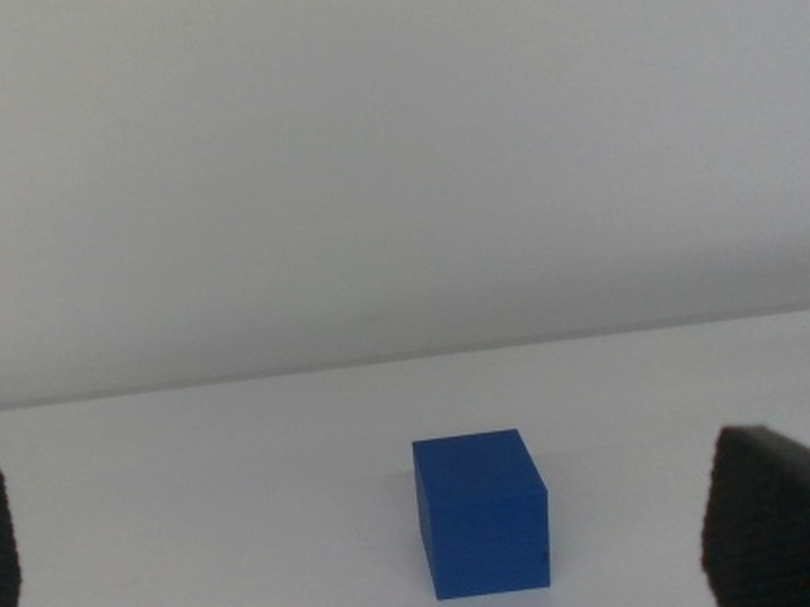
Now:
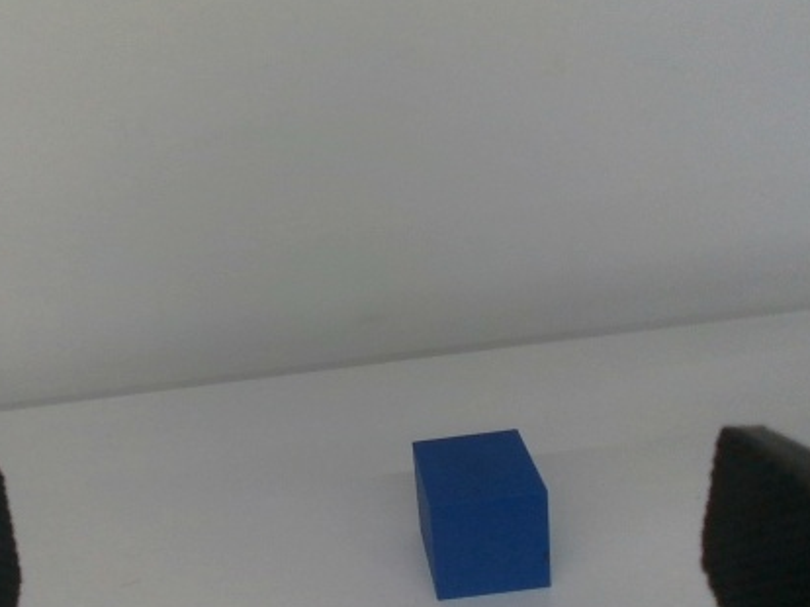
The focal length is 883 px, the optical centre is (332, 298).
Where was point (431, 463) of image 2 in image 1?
[431, 462]
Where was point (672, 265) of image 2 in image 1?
[672, 264]
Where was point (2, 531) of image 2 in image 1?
on the gripper
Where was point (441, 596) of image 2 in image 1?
[440, 596]
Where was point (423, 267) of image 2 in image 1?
[423, 266]
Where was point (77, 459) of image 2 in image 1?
[76, 459]
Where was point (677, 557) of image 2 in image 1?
[678, 556]
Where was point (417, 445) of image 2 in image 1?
[417, 445]
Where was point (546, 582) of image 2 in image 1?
[546, 582]
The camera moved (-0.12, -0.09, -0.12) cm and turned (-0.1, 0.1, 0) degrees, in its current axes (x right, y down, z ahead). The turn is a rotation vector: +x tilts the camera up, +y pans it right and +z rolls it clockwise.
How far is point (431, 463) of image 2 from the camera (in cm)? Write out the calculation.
Same point in image 1: (431, 462)
Lens distortion: small
Without the rotation = (431, 462) rotated by (0.1, -0.1, 0) degrees = (429, 460)
Shift in y = 460 - 463 = -3 px, too small to triangulate
Estimated depth ≈ 40.0 cm
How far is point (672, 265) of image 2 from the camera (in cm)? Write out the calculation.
Same point in image 1: (672, 264)
Lens distortion: small
Without the rotation = (672, 264) rotated by (0.1, -0.1, 0) degrees = (670, 262)
Shift in y = 262 - 265 = -3 px, too small to triangulate
Estimated depth ≈ 63.5 cm
